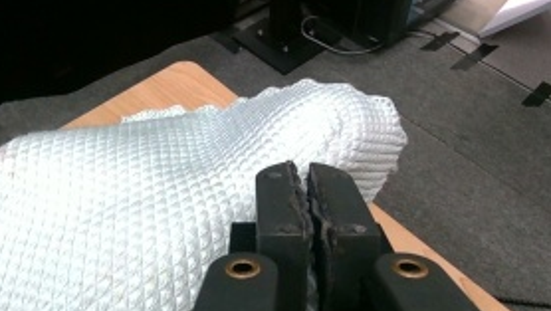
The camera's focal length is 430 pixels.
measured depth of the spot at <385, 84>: 1.48m
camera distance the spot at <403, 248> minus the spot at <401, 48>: -1.18m
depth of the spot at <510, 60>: 1.53m
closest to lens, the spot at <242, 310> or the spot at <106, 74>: The spot at <242, 310>
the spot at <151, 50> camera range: 1.39m
